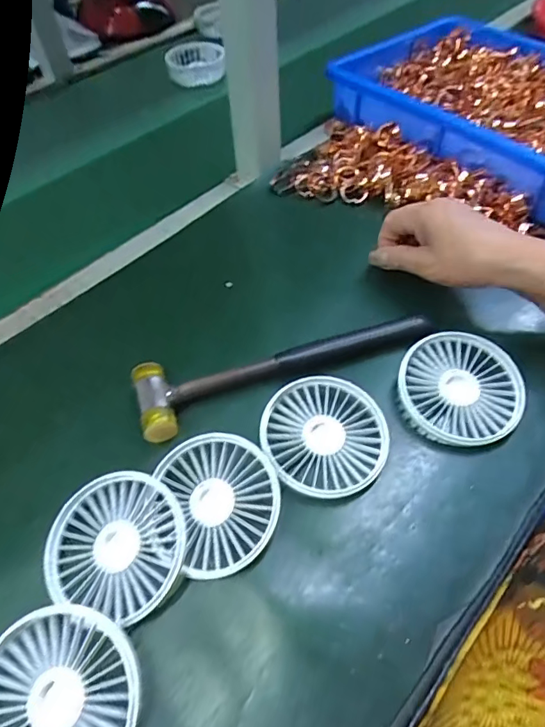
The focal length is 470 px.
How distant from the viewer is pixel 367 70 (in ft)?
1.973

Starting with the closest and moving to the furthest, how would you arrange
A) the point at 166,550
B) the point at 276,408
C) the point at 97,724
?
the point at 97,724 → the point at 166,550 → the point at 276,408

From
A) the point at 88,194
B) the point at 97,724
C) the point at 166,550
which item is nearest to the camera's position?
the point at 97,724

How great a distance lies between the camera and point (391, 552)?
301mm

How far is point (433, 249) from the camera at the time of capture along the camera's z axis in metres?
0.370

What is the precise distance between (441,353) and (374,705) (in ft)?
0.772

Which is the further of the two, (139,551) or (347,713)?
(139,551)

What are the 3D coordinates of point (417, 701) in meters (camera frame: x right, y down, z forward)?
(0.078, 0.181, 0.254)

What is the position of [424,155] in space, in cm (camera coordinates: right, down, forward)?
(15.9, -21.8, 49.9)

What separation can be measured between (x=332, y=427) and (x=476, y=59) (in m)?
0.552

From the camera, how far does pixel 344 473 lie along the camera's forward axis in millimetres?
327

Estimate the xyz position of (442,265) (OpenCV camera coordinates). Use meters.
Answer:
(0.131, -0.075, 0.365)

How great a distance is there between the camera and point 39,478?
0.332m

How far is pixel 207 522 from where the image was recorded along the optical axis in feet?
0.990

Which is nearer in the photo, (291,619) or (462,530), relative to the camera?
(291,619)

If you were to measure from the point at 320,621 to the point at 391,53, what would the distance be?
0.631 metres

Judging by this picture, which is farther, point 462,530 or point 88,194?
point 88,194

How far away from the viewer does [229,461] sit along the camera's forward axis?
1.052 ft

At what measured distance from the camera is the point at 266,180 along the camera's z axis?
0.509 metres

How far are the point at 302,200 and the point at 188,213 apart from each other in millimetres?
119

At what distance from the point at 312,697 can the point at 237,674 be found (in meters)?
0.042

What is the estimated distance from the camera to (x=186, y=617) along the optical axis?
0.904ft

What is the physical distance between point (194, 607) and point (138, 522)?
63 millimetres
